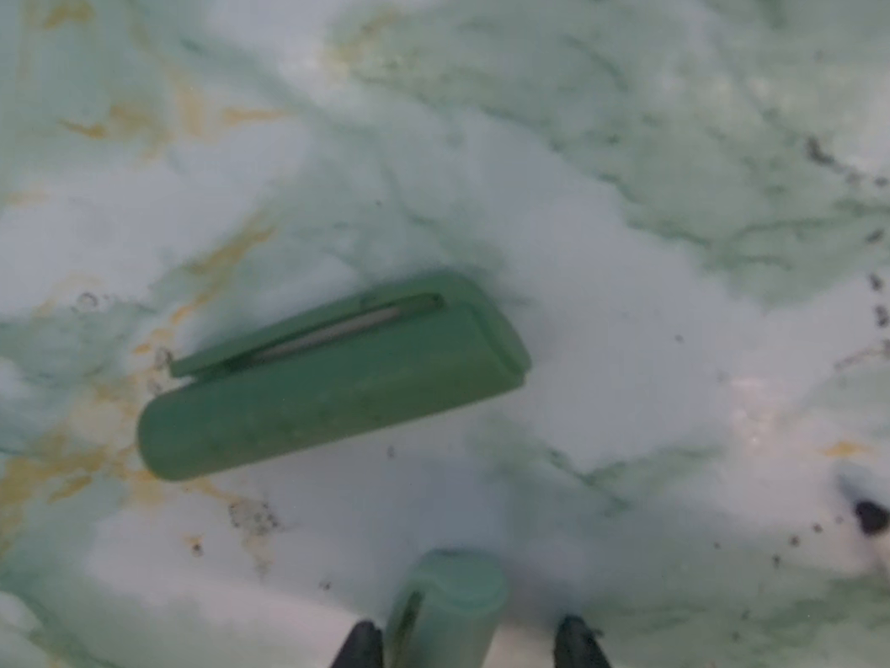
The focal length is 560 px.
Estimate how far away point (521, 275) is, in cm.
7.6
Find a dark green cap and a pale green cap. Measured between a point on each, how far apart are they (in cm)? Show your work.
Dark green cap: pixel (329, 381), depth ≈ 7.6 cm
Pale green cap: pixel (446, 625), depth ≈ 8.8 cm
Difference across the image ≈ 4.0 cm
Depth difference = 8.8 − 7.6 = 1.2 cm
Straight-line distance = √(difference across the image² + depth difference²) = √(4.0² + 1.2²) = 4.2 cm
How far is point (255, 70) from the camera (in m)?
0.072
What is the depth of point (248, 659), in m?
0.114
